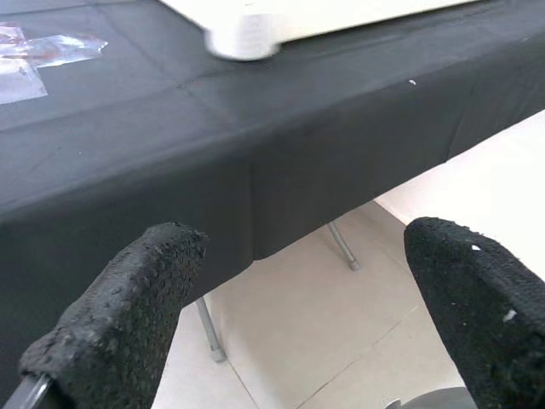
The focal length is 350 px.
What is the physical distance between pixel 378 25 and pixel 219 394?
78.1 centimetres

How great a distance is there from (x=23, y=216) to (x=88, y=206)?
0.091 feet

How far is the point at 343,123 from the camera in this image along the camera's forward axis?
257 mm

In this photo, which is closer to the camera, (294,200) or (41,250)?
(41,250)

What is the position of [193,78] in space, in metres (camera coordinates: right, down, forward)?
(-0.060, -0.093, 0.256)

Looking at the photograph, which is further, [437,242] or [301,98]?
[301,98]

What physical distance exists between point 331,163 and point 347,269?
818mm

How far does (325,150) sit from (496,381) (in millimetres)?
207

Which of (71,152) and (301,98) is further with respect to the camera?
(301,98)

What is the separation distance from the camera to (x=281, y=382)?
2.661 ft

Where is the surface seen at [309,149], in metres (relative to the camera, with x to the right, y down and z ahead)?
(0.024, -0.039, 0.249)

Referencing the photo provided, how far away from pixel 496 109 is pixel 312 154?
11.27 inches

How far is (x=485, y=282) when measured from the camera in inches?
2.67

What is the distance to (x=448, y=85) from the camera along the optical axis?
1.031ft

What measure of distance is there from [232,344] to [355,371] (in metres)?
0.307

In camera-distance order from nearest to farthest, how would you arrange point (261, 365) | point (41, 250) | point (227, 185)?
point (41, 250) < point (227, 185) < point (261, 365)

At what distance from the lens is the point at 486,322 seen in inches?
2.67

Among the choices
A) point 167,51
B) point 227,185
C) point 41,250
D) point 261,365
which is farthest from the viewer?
point 261,365

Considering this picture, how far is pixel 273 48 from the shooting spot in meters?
0.289

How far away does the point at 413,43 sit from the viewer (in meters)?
0.341

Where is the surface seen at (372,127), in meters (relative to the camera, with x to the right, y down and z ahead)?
(0.078, -0.062, 0.278)

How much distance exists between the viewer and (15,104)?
219 mm

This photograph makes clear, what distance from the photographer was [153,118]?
21.9cm
